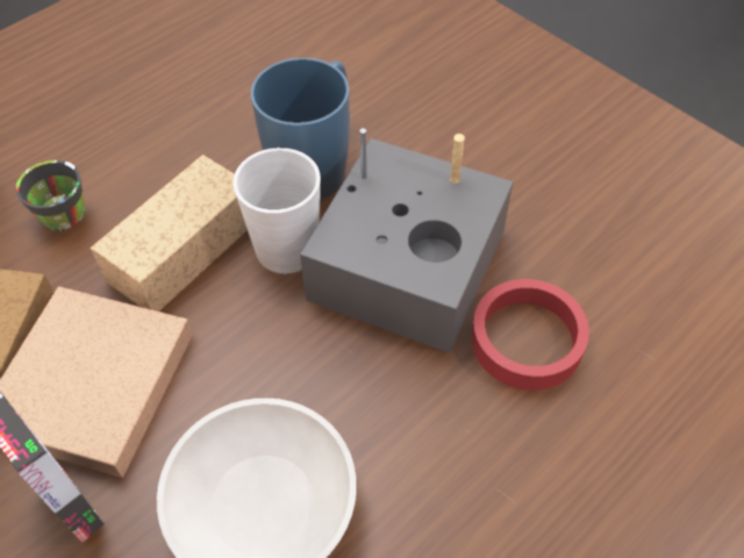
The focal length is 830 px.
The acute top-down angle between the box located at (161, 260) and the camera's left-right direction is 52 deg.
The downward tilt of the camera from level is 55 deg.
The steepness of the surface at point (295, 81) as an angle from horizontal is 89 deg.
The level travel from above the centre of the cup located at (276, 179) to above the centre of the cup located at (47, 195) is 22 centimeters.
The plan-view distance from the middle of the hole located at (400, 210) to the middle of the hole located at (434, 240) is 4 centimeters.
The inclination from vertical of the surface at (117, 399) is 90 deg.
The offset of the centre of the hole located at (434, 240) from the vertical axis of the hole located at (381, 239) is 4 centimeters.
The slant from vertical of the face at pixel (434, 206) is 90 deg.
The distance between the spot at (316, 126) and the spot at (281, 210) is 9 centimeters.
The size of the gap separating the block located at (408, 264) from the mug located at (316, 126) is 2 centimeters.
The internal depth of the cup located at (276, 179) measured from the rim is 9 centimeters.
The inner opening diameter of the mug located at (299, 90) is 8 centimeters.
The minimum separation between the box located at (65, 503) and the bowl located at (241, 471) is 5 centimeters.
